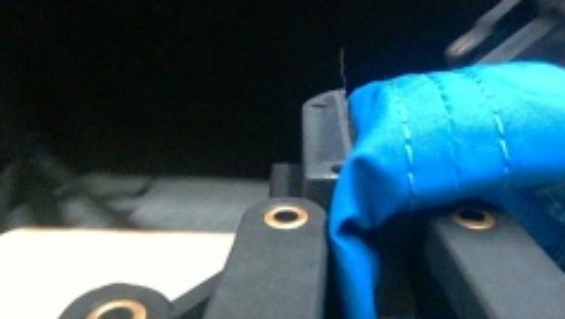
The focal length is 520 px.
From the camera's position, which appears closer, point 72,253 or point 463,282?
point 463,282

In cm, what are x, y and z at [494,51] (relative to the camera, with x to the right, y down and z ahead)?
(8.8, -4.5, 20.9)

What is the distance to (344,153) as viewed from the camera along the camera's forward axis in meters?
0.09

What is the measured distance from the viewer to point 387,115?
0.259 feet

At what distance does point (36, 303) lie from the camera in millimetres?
517

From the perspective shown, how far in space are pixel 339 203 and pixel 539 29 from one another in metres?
0.17

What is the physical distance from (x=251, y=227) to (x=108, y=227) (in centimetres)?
167.6

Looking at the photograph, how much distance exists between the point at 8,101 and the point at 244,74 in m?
0.63

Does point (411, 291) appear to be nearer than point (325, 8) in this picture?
Yes

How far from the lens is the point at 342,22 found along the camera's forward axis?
1.30m

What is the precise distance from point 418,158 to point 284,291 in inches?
1.09

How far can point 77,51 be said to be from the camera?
1571 mm

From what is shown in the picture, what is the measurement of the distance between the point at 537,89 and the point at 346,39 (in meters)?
1.29

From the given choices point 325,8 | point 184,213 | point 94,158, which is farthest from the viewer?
point 94,158

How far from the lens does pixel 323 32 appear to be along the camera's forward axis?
1.33m

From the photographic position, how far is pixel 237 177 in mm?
1693

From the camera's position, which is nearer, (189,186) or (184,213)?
(184,213)

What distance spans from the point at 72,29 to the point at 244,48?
53.5 cm

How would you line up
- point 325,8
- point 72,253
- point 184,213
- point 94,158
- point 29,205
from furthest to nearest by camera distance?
point 94,158, point 184,213, point 29,205, point 325,8, point 72,253

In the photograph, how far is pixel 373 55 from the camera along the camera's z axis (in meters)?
1.33

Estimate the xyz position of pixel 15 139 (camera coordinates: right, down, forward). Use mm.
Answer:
(-730, -58, 1438)

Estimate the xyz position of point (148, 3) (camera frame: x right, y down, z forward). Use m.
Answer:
(-0.372, -0.437, 1.429)

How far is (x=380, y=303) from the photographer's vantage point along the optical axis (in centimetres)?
8.4
